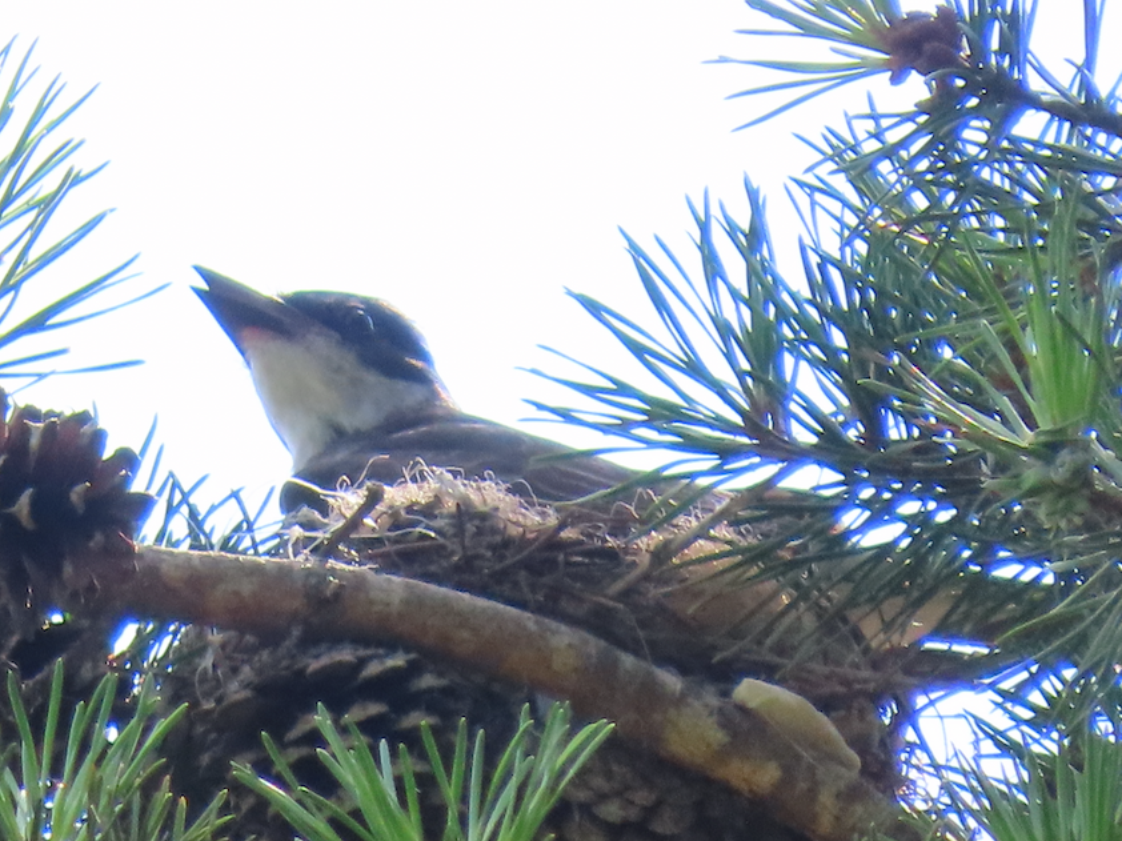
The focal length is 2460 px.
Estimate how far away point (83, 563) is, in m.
0.383
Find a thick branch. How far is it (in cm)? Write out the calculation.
Position in the image: (501, 656)
Endpoints: (92, 560), (892, 809)
Span in the image = sqrt((892 - 92)^2 + (809 - 560)^2) = 838 px
Physical span: about 14.5 cm
Depth = focal length * physical span / span in the image = 2460 * 14.5 / 838 = 42.6 cm
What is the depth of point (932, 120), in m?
0.396
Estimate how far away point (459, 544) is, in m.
0.518
